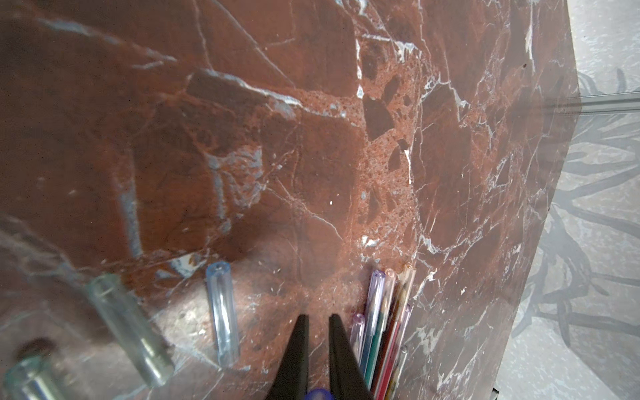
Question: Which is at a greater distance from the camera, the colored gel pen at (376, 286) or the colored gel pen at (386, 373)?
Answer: colored gel pen at (386, 373)

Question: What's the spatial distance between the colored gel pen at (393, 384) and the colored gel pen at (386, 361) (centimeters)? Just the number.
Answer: 3.7

